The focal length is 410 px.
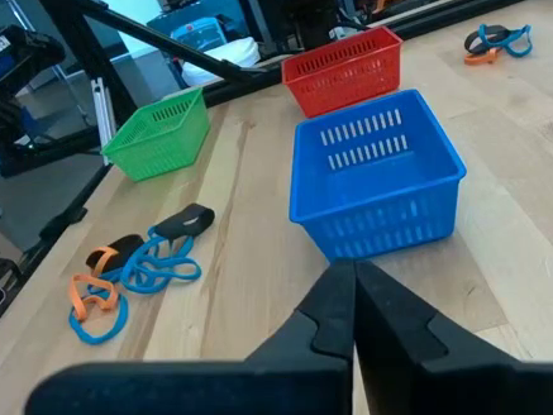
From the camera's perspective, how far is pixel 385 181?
35.4 centimetres

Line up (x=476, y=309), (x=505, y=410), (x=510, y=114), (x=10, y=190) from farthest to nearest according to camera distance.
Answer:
(x=10, y=190) → (x=510, y=114) → (x=476, y=309) → (x=505, y=410)

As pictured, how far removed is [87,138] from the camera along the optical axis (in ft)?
2.615

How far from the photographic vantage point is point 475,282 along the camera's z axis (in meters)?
0.239

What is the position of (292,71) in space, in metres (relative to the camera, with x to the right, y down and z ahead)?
(0.025, -0.194, 0.584)

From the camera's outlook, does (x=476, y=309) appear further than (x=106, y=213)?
No

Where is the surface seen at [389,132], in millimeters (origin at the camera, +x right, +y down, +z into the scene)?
(104, -69, 369)

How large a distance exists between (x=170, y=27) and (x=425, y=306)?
2.925 m

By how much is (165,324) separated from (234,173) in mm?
212

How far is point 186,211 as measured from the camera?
0.402 metres

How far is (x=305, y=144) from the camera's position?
1.197 ft

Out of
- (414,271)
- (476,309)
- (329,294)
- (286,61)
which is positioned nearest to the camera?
(329,294)

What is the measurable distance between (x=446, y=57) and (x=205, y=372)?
59.9cm

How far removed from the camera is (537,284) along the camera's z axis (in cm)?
22.2

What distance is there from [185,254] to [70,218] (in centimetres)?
23.6

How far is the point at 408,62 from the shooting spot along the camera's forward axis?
572 mm

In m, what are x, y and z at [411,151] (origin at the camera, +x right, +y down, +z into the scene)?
(0.126, -0.052, 0.369)

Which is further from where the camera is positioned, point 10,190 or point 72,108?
point 72,108

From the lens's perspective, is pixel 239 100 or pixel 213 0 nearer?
pixel 239 100

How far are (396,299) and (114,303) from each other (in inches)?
12.88

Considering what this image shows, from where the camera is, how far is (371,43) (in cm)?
56.9

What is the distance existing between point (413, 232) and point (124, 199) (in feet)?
1.286

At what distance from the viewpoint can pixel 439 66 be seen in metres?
0.522
